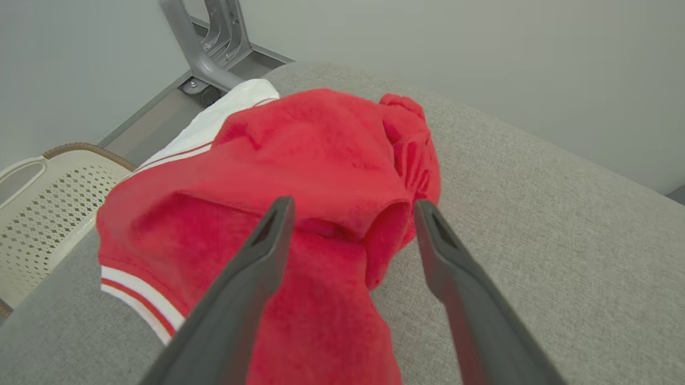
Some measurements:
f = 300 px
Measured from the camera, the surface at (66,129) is 19.0 inches away.
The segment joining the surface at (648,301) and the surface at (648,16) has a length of 14.6 inches.
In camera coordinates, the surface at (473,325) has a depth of 2.5 inches.
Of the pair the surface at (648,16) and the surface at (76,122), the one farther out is the surface at (76,122).
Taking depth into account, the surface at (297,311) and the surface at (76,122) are 23.3 inches apart.
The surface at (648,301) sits 6.9 inches from the camera.
